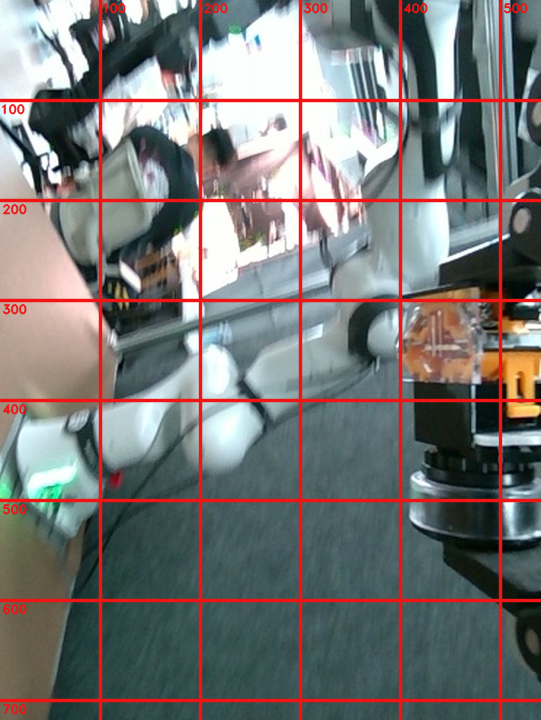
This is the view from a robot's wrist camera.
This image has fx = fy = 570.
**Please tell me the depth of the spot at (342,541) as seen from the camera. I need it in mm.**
Roughly 992 mm

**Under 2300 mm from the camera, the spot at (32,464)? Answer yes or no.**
Yes

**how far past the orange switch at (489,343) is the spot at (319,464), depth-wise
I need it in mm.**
Roughly 1028 mm

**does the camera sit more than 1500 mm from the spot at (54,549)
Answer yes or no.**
No

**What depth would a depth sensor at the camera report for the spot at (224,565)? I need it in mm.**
Roughly 1014 mm

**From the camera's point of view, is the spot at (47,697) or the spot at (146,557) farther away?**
The spot at (146,557)

